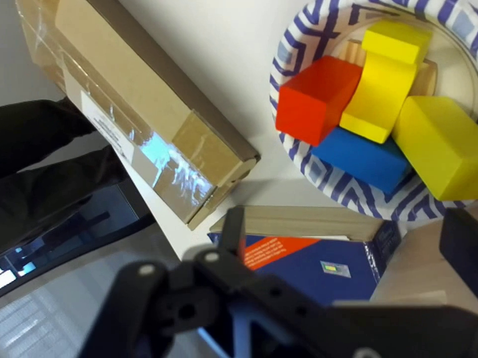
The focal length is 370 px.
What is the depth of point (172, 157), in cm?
31.6
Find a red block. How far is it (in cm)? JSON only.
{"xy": [315, 95], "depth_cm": 19.6}
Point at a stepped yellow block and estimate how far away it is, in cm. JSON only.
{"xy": [395, 40], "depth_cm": 18.5}
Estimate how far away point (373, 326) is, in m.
0.087
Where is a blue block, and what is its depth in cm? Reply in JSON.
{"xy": [373, 162], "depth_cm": 22.8}
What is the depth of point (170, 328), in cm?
11.2
